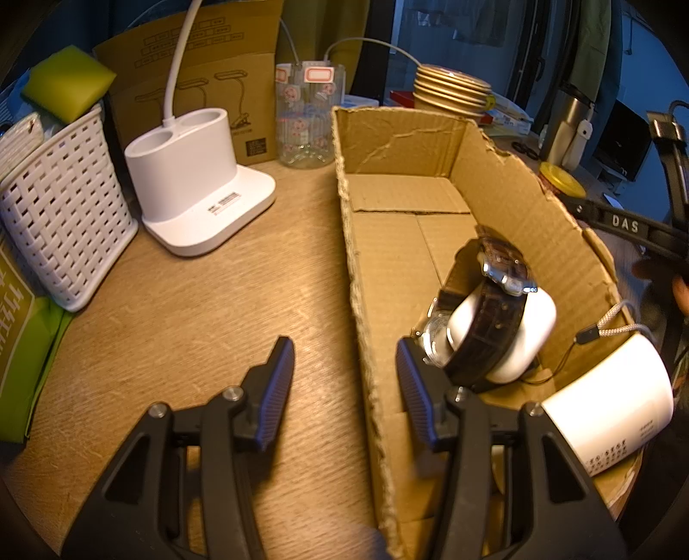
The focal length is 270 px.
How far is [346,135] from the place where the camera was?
7.56 inches

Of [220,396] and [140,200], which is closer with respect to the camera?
[220,396]

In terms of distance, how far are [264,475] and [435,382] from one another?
0.273ft

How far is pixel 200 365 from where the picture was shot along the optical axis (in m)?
0.117

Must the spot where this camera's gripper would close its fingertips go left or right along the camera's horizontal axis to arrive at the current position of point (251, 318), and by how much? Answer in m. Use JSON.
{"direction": "left", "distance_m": 0.049}

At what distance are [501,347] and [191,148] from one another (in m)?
0.215

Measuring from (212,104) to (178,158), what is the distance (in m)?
0.080

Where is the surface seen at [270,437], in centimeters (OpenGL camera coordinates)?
(-2.3, -5.1, -7.1)

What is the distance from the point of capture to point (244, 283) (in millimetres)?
152

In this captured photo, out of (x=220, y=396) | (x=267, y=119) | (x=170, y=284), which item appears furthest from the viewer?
(x=267, y=119)

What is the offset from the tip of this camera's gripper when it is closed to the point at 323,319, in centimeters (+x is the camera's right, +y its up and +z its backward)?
(-1.0, 1.3, -1.0)

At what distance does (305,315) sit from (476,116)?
8.73 inches

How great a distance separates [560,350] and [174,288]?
0.778ft

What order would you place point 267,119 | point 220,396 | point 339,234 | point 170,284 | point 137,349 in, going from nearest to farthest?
point 220,396 < point 137,349 < point 170,284 < point 339,234 < point 267,119

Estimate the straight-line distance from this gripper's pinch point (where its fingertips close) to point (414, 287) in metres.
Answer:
0.057

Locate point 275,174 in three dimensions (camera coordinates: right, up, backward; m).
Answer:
(-0.064, 0.099, -0.233)

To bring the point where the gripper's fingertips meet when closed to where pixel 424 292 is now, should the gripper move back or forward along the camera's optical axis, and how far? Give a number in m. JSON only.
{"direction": "forward", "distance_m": 0.022}

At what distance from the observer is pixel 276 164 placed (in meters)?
0.247

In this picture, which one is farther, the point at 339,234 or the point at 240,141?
the point at 240,141

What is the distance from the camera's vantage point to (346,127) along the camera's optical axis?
7.30 inches

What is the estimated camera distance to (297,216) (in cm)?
19.4

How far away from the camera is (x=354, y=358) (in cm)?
12.8

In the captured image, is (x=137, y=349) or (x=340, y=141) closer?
(x=137, y=349)

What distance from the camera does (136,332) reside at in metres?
0.122

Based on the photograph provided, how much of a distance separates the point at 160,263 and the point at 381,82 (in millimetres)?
542

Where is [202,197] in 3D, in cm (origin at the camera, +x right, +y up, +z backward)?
(-11.0, 6.4, -18.1)

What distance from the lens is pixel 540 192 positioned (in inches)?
4.84
